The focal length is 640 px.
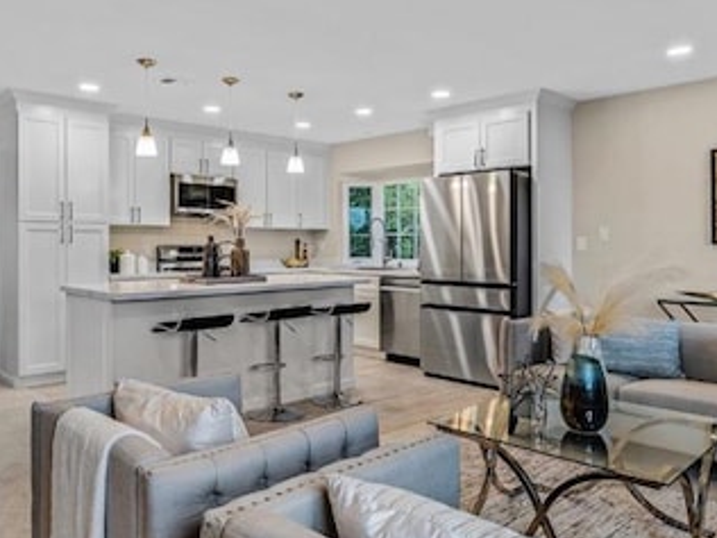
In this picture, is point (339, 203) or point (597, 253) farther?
point (339, 203)

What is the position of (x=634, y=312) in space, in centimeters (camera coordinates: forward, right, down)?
(531, 222, 34)

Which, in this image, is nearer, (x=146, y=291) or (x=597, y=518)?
(x=597, y=518)

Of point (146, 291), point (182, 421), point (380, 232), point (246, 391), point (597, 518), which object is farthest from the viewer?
point (380, 232)

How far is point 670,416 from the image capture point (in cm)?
293

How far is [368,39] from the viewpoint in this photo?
12.8 feet

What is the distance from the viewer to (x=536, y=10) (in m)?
3.47

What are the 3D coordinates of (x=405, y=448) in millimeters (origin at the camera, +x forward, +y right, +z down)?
(1763, 122, 485)

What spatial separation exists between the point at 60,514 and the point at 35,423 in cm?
34

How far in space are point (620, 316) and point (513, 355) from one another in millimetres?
1528

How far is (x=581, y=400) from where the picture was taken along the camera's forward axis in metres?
2.57

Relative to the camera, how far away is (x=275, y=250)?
26.0 ft

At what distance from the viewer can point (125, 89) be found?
200 inches

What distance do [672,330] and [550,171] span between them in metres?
2.03

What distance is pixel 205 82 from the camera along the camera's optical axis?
489cm

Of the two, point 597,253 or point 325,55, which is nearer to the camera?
point 325,55

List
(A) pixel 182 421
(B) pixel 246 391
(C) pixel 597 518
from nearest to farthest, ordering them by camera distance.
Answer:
(A) pixel 182 421 < (C) pixel 597 518 < (B) pixel 246 391

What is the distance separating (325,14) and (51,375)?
12.9 feet

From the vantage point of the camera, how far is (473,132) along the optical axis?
5873 mm

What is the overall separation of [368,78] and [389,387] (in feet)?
8.50

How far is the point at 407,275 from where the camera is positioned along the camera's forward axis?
6.76 metres

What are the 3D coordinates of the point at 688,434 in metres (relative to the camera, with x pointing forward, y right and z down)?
(2.69, 1.33, 0.67)

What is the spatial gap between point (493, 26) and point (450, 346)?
3000 millimetres
